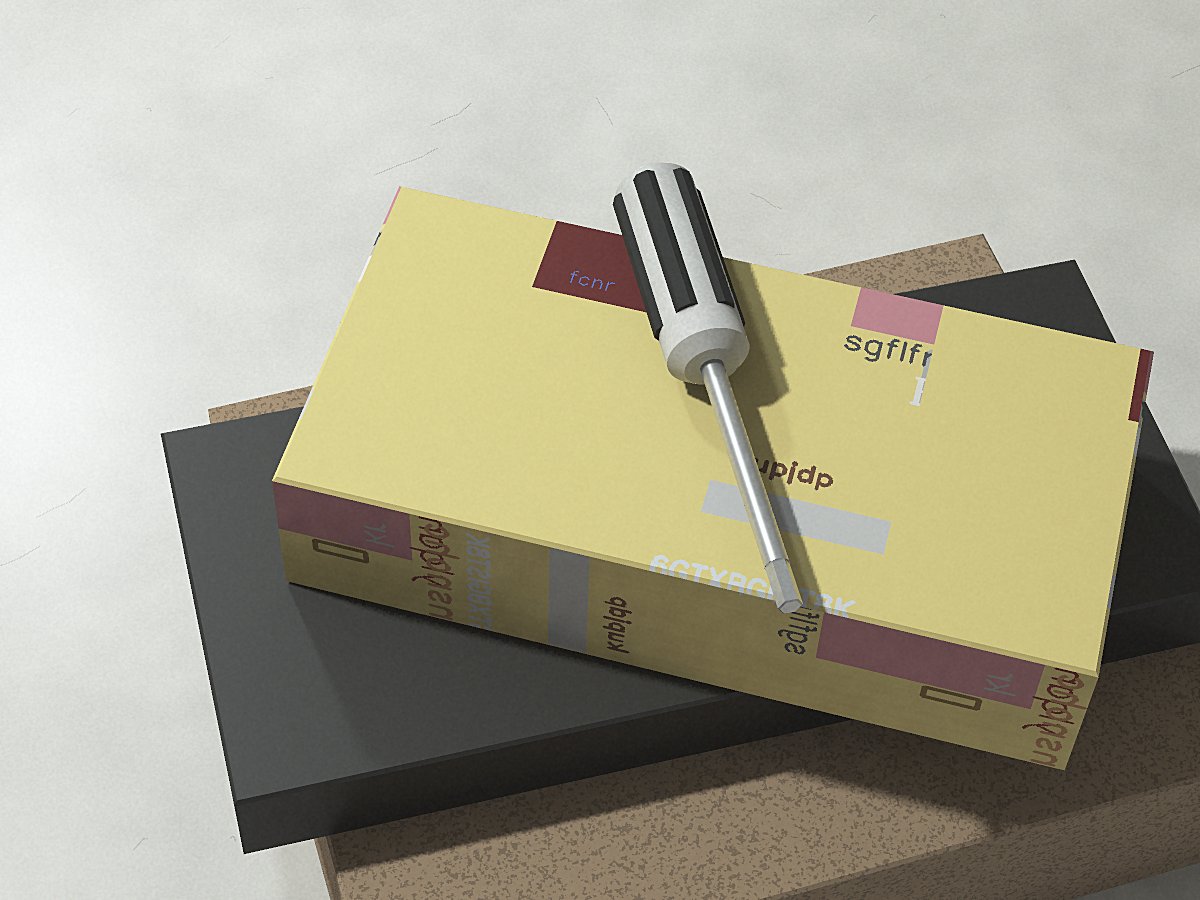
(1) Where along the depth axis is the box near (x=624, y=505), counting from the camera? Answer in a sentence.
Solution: I'd estimate 50.3 cm.
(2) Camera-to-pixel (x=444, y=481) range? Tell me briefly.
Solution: Depth: 50.5 cm.
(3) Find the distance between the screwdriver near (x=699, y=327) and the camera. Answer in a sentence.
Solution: It's roughly 50.8 cm from the lens.
